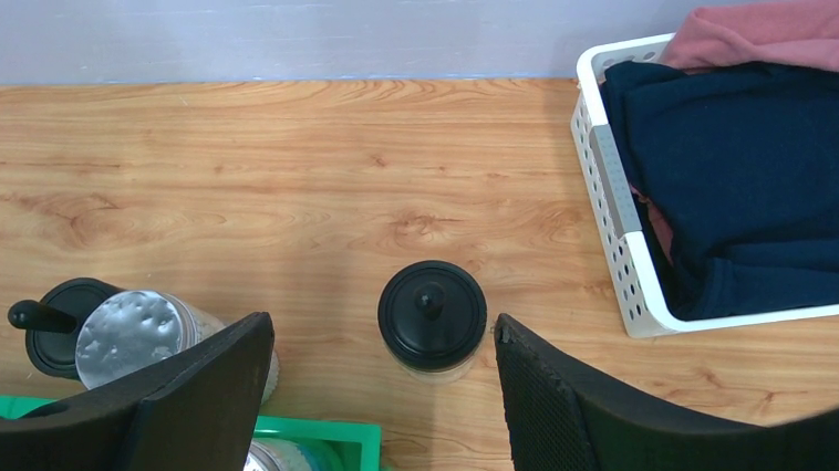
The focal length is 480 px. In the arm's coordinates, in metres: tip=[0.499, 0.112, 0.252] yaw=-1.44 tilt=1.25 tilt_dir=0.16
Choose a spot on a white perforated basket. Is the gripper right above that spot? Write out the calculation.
White perforated basket: pixel (651, 321)
Where the gripper would land: (420, 401)
Offset right in the picture ≈ 0.152 m
Offset up in the picture ≈ 0.042 m
Picture right, in the arm's axes = (cos(yaw), sin(yaw)) = (cos(-1.44), sin(-1.44)) = (0.130, -0.991)
Picture up, in the arm's axes = (-sin(yaw), cos(yaw)) = (0.991, 0.130)
Move = offset right × picture right + offset up × picture up = 0.152 × (0.130, -0.991) + 0.042 × (0.991, 0.130) = (0.061, -0.145) m
New position = tip + move = (0.499, 0.112) + (0.061, -0.145) = (0.560, -0.033) m
Length of the move = √(0.061² + (-0.145)²) = 0.157 m
Lined up (within 0.02 m)? 0.157 ≥ 0.02, so no
